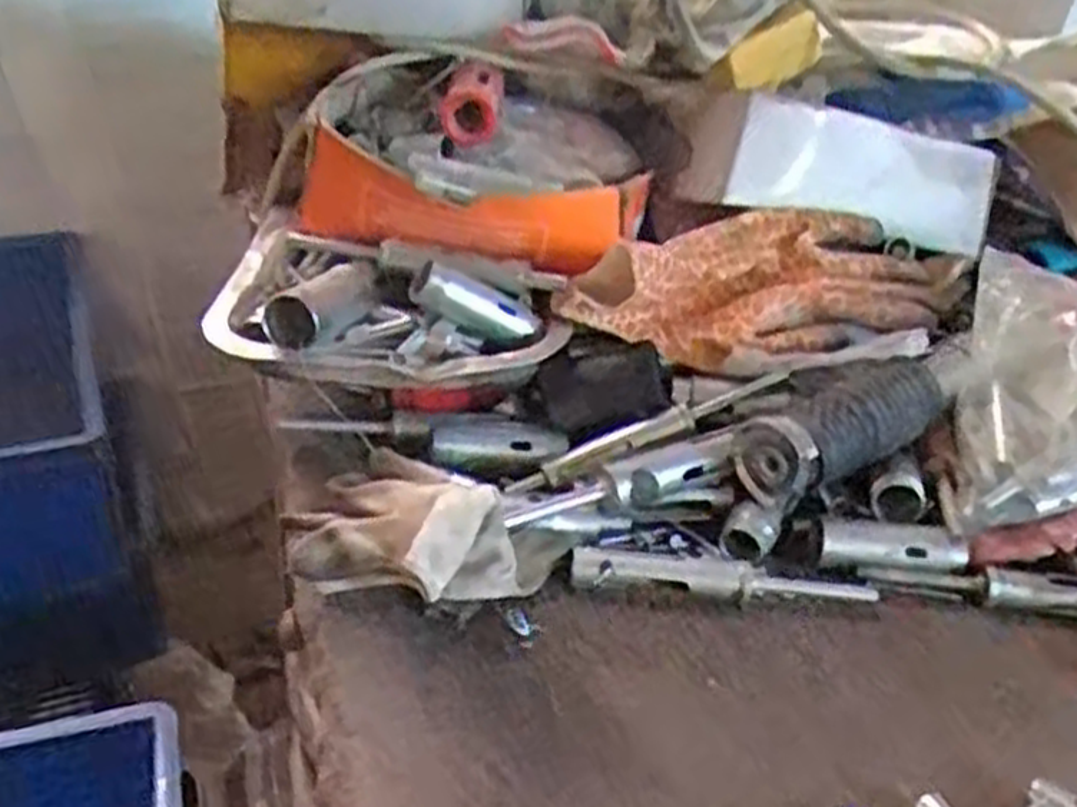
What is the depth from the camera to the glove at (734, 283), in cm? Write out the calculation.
Edge pixels: (561, 317), (970, 262)
Actual size parallel to the image plane ≈ 21.8 cm
Apparent size = √((970 - 561)² + (317 - 262)²) = 413 px
Focal length ≈ 1070 px
Distance from the camera = focal length × actual size / apparent size = 1070 × 21.8 / 413 = 56.5 cm
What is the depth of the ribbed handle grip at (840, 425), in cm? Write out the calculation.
Edge pixels: (739, 480), (936, 377)
Actual size parallel to the image plane ≈ 10.7 cm
Apparent size = √((936 - 739)² + (480 - 377)²) = 222 px
Distance from the camera = focal length × actual size / apparent size = 1070 × 10.7 / 222 = 51.6 cm
